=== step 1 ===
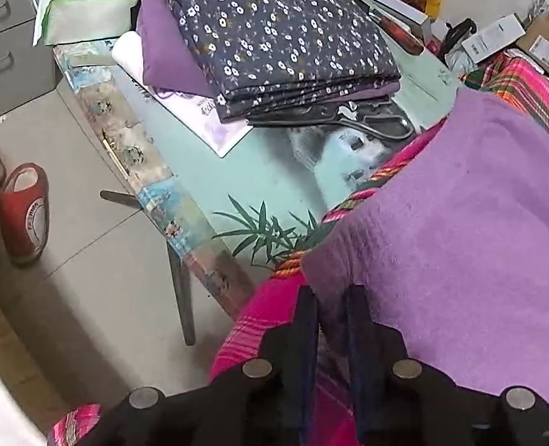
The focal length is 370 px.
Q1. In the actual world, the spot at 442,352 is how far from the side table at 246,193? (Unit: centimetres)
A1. 20.2 centimetres

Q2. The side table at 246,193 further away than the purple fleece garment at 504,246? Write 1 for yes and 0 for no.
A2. 1

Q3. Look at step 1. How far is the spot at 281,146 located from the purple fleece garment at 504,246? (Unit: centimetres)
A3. 21.8 centimetres

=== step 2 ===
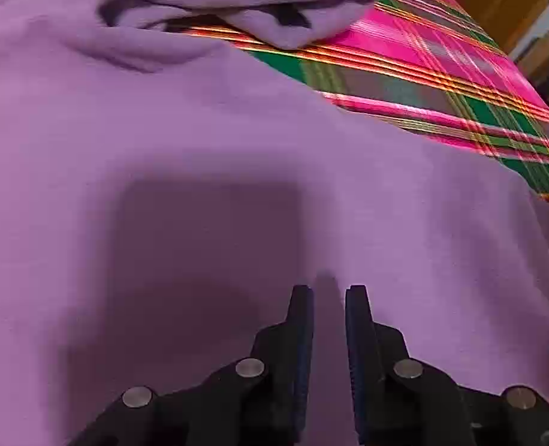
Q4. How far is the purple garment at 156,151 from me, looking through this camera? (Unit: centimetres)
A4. 15.8 centimetres

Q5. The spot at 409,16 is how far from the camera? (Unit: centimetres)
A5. 37.2 centimetres

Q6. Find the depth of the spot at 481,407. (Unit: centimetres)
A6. 6.6 centimetres

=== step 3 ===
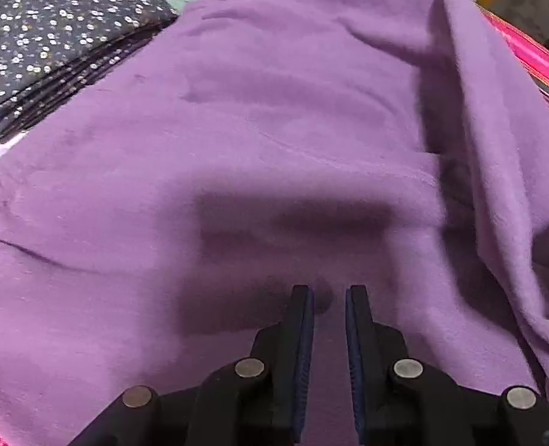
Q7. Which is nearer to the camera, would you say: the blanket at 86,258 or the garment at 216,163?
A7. The blanket

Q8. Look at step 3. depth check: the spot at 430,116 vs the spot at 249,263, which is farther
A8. The spot at 430,116

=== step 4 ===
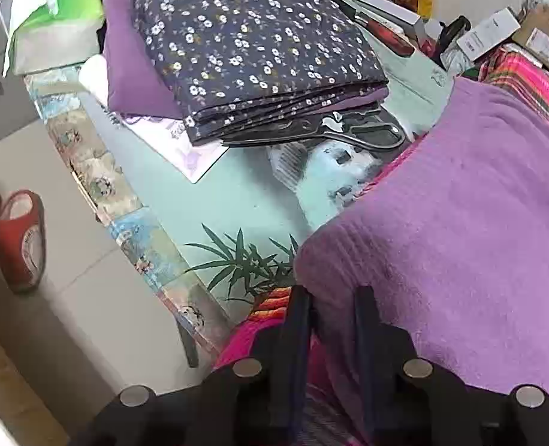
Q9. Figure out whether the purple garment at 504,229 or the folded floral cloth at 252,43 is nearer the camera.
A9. The purple garment

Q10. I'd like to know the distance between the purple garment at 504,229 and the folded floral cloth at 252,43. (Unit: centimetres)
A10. 25.8 centimetres

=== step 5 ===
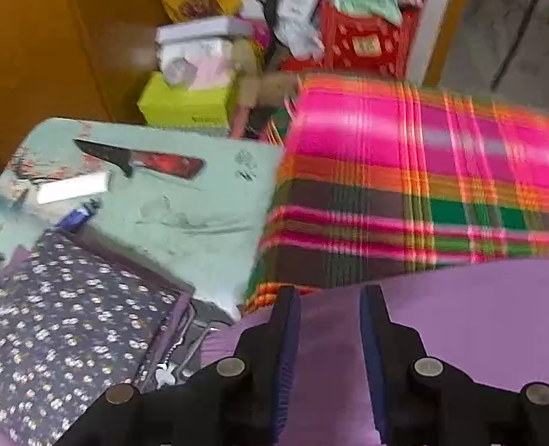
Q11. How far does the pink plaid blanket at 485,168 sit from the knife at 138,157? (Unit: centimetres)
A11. 48.1 centimetres

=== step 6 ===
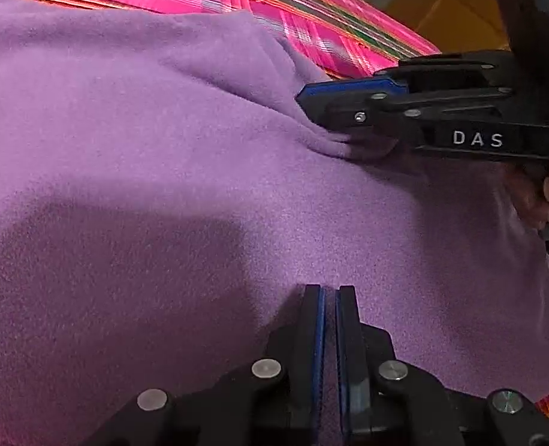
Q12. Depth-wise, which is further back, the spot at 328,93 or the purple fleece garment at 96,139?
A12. The spot at 328,93

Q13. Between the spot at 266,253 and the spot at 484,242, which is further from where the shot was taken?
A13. The spot at 484,242

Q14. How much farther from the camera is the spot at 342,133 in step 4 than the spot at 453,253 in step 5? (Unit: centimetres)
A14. 6.0 centimetres

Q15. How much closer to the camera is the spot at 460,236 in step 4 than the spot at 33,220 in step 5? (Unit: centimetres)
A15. 33.5 centimetres

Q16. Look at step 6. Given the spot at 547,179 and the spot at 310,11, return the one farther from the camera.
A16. The spot at 310,11

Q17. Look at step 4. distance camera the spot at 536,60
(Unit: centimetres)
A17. 90.3 centimetres

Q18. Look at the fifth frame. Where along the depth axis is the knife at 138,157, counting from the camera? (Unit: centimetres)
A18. 53.4 centimetres

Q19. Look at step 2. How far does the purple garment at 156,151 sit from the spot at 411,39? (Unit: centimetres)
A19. 30.1 centimetres

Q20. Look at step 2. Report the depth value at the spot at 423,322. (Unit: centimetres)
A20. 15.6 centimetres

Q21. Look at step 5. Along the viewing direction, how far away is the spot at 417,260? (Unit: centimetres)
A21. 30.8 centimetres

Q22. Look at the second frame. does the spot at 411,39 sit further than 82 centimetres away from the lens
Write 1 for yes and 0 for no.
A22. 0

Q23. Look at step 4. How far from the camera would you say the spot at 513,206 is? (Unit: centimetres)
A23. 18.0 centimetres

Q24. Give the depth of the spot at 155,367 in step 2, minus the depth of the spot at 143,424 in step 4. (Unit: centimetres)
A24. 5.2 centimetres

